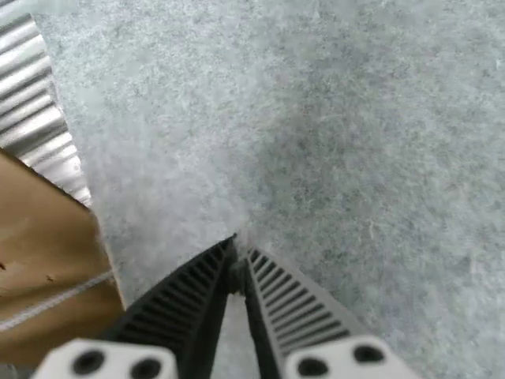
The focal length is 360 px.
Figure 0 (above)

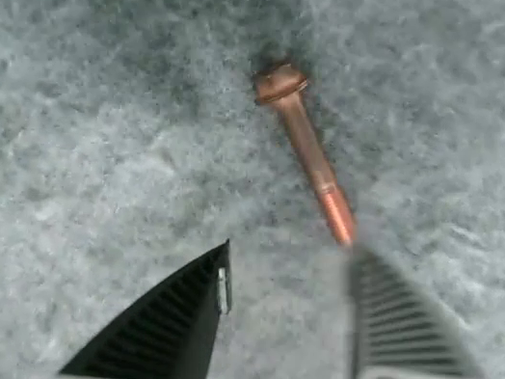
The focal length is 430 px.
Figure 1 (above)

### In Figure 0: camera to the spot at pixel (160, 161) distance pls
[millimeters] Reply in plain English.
250 mm or so.

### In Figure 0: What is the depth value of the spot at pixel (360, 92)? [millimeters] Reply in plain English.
Roughly 236 mm from the viewpoint.

